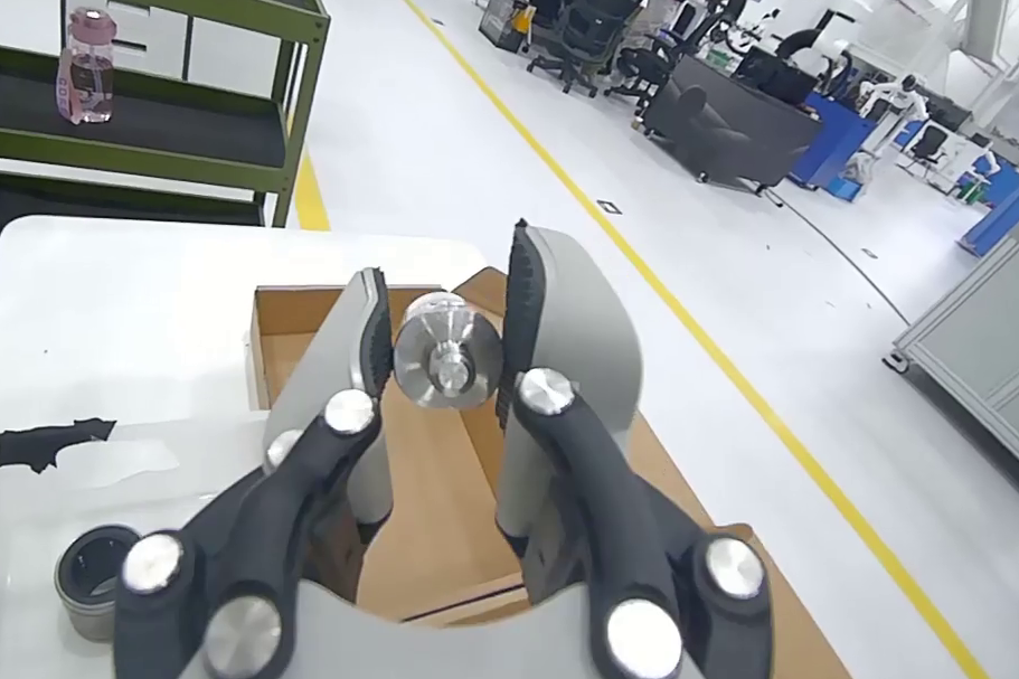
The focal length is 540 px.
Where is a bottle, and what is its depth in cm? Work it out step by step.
Location: (85, 69)
Edge pixels: (82, 123), (90, 8)
Size in pixels = √((90 - 82)² + (123 - 8)²) = 115 px
Actual size ≈ 21.9 cm
Depth = focal length · actual size / size in pixels = 540 · 21.9 / 115 = 102.8 cm
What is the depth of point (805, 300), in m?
2.412
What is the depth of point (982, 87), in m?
3.992
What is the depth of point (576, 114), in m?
3.409
